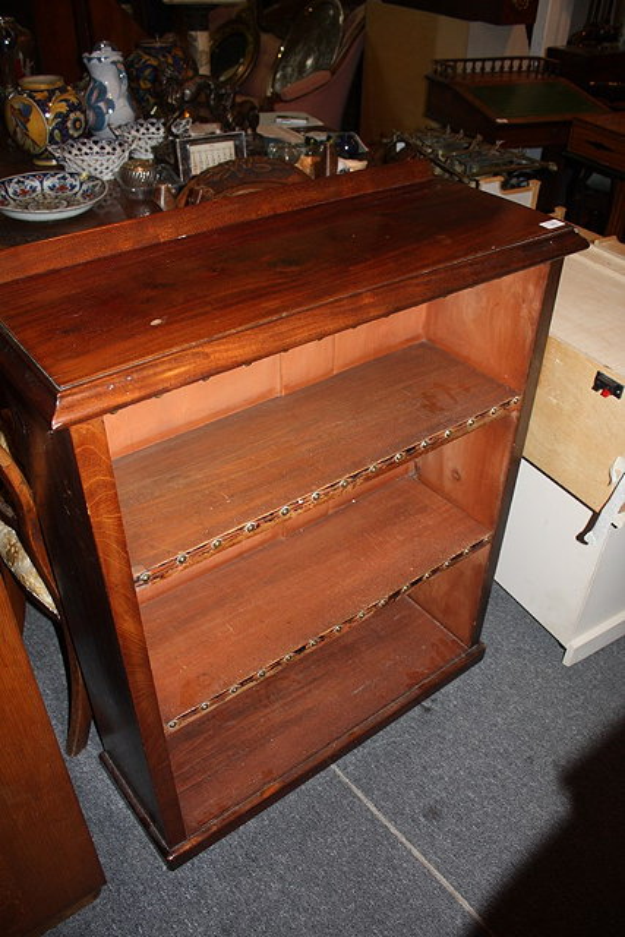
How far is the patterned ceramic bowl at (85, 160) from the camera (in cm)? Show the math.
Edges: (50, 151), (128, 155)
True size ≈ 17.3 cm
Apparent size = √((128 - 50)² + (155 - 151)²) = 78 px
Focal length ≈ 740 px
Depth = focal length · true size / apparent size = 740 · 17.3 / 78 = 164.1 cm
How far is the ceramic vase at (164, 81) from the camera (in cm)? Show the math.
Edges: (161, 37), (161, 115)
True size ≈ 20.5 cm
Apparent size = 115 - 37 = 78 px
Depth = focal length · true size / apparent size = 740 · 20.5 / 78 = 194.5 cm
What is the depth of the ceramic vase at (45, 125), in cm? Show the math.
Edges: (22, 78), (79, 138)
True size ≈ 18.6 cm
Apparent size = √((79 - 22)² + (138 - 78)²) = 83 px
Depth = focal length · true size / apparent size = 740 · 18.6 / 83 = 165.8 cm
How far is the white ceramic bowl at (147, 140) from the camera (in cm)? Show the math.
Edges: (124, 144), (191, 121)
True size ≈ 16.9 cm
Apparent size = √((191 - 124)² + (144 - 121)²) = 71 px
Depth = focal length · true size / apparent size = 740 · 16.9 / 71 = 176.1 cm
